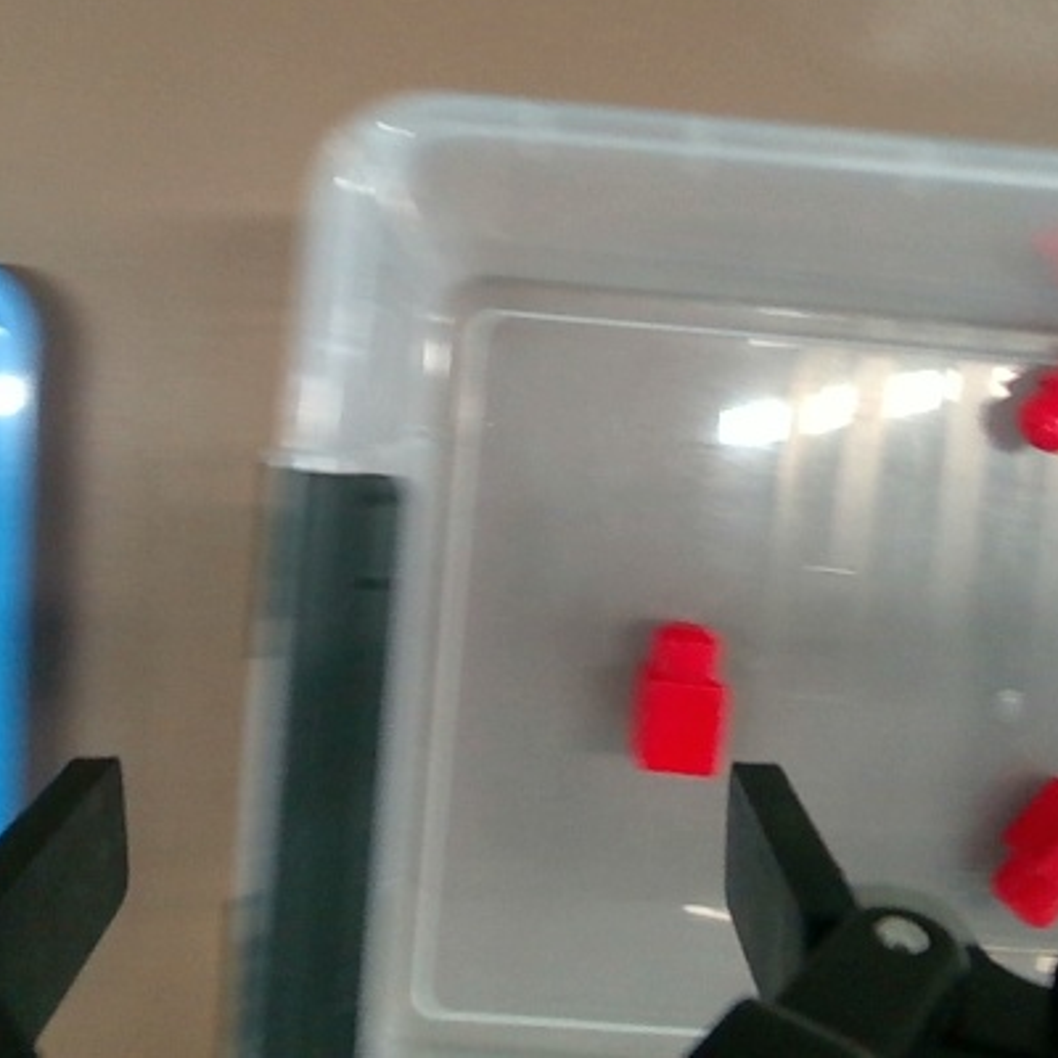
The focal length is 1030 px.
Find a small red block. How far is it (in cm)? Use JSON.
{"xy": [678, 699], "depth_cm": 40.0}
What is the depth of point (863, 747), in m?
0.444
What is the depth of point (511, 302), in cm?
43.6
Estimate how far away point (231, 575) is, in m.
0.438
